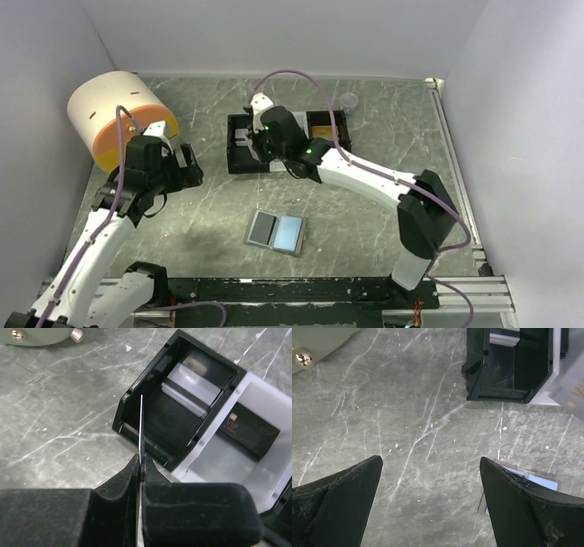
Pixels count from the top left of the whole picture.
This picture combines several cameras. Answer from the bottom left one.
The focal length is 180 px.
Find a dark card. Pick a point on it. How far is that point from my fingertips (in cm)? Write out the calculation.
Where the fingertips would meet: pixel (145, 456), depth ≈ 14.9 cm
Dark card: pixel (246, 430), depth ≈ 30.1 cm
Ahead = object depth - fingertip depth = 30.1 - 14.9 = 15.2 cm
Right of the fingertips ≈ 16.7 cm
Down from the fingertips ≈ -2.6 cm
Total distance = sqrt(ahead^2 + right^2 + down^2) = sqrt(15.2^2 + 16.7^2 + (-2.6)^2) = 22.7 cm
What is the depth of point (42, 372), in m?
0.350
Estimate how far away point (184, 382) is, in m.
0.315
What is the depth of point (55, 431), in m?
0.331
